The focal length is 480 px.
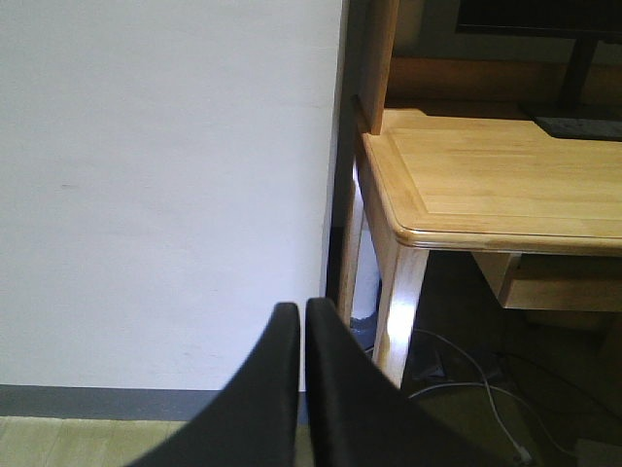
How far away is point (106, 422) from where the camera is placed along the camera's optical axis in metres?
1.10

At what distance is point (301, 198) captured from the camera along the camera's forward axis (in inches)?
33.14

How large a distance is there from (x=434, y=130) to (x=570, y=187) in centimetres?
23.9

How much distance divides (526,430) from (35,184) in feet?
3.92

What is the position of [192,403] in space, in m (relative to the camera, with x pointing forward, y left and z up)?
(1.096, 0.246, -0.430)

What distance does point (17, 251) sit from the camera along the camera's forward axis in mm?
897

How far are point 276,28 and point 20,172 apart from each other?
1.619 feet

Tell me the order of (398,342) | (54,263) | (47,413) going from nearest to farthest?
1. (398,342)
2. (54,263)
3. (47,413)

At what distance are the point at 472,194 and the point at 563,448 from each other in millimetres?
780

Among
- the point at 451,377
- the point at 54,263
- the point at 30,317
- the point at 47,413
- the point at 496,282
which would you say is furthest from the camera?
the point at 451,377

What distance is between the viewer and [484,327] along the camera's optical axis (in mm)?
1467

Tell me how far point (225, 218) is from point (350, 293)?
456mm

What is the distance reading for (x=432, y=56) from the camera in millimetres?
968

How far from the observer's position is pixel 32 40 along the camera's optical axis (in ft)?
2.32

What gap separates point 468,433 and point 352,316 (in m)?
0.39

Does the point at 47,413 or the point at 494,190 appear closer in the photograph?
the point at 494,190

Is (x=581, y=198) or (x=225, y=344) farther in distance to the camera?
(x=225, y=344)

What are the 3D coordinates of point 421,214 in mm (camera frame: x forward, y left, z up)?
(572, -142, -2)

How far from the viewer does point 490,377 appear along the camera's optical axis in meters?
1.30

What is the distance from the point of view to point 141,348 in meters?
1.02

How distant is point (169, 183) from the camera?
2.715ft

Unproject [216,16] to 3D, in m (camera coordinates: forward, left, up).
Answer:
(0.694, 0.122, 0.282)

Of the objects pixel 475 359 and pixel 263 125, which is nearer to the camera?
pixel 263 125
